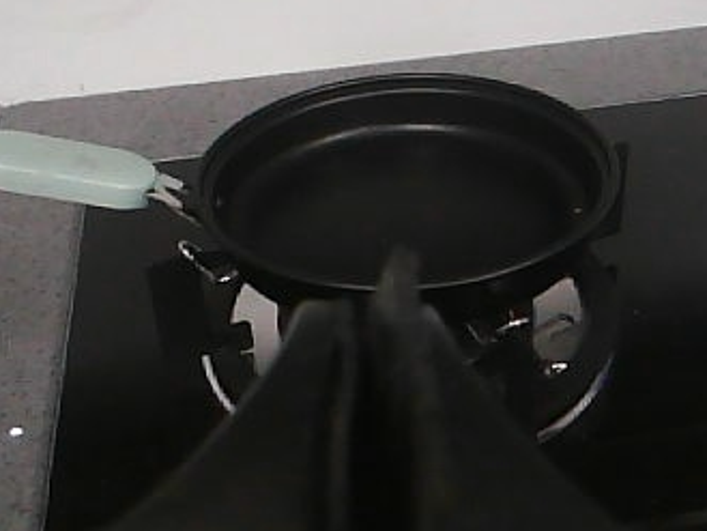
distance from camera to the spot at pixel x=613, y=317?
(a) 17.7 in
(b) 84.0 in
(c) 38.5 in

a

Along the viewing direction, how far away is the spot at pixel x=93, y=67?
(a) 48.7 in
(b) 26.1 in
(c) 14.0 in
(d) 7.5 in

b

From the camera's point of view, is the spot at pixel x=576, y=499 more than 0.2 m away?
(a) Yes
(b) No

b

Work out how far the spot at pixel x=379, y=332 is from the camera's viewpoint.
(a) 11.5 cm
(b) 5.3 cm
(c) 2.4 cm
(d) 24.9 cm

a

